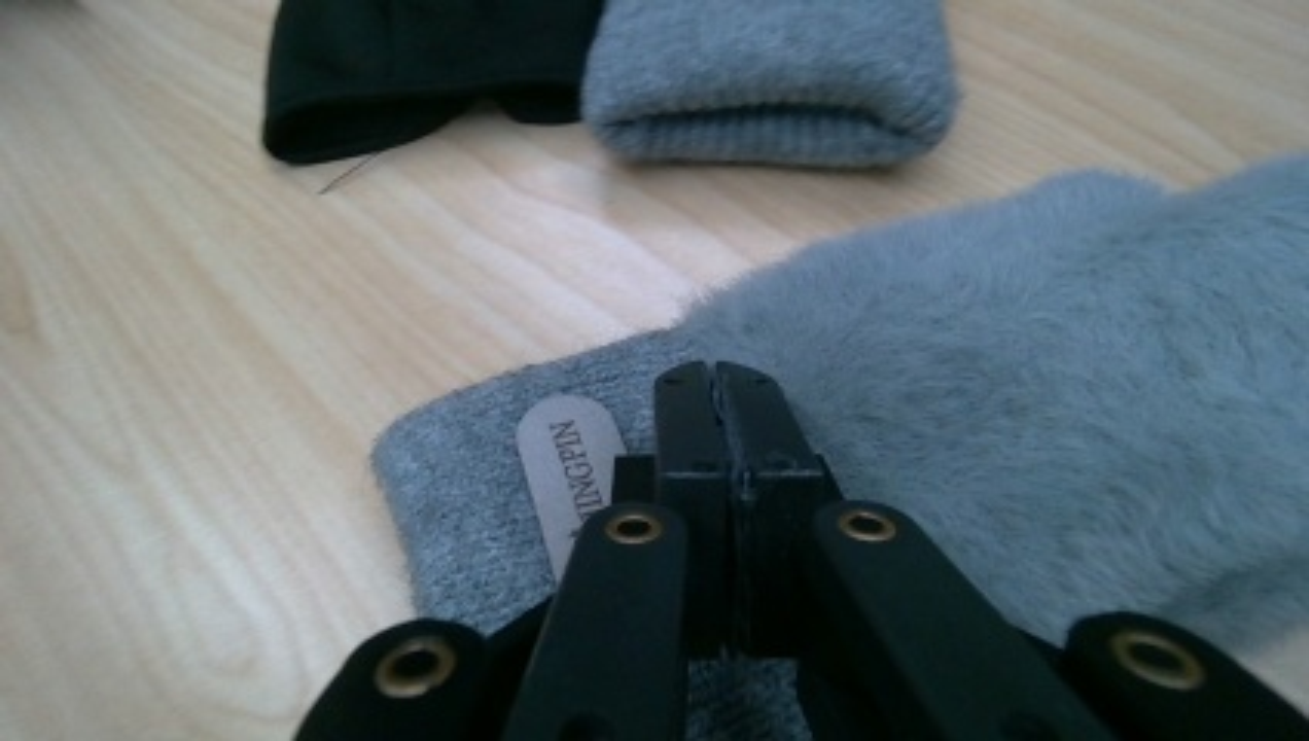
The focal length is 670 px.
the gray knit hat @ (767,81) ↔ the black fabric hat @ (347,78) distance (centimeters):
10.7
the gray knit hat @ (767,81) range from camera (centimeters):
14.6
